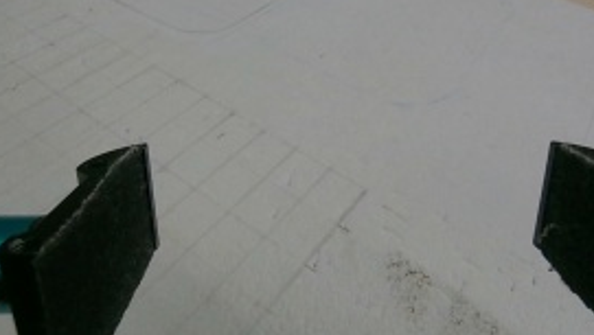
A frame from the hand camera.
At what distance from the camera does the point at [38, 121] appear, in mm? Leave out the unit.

227

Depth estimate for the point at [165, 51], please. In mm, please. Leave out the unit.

272

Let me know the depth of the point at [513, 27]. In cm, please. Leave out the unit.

32.1

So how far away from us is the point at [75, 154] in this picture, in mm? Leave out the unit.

215

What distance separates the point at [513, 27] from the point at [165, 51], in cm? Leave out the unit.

23.1

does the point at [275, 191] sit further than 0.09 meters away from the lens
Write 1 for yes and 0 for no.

1

